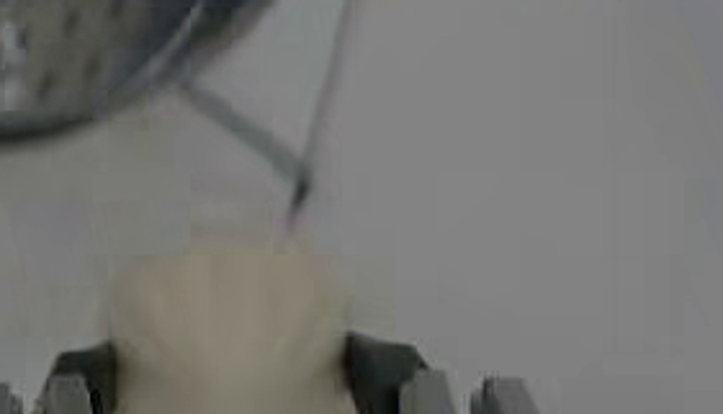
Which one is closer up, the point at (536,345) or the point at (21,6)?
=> point at (21,6)
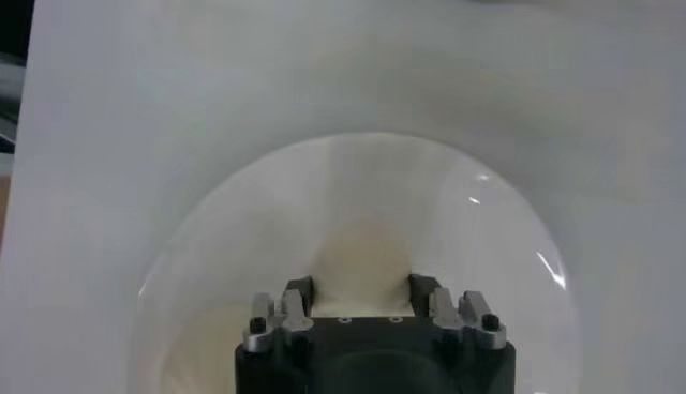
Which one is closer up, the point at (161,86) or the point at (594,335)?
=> point at (161,86)
